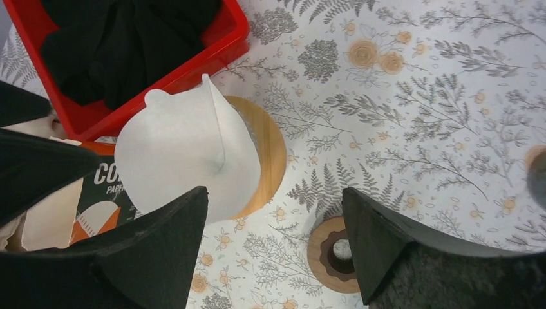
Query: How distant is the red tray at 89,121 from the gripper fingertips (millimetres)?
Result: 385 millimetres
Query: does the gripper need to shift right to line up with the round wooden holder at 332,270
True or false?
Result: true
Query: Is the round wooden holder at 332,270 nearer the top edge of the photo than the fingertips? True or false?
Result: false
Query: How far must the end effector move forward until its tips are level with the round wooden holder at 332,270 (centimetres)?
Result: 4 centimetres
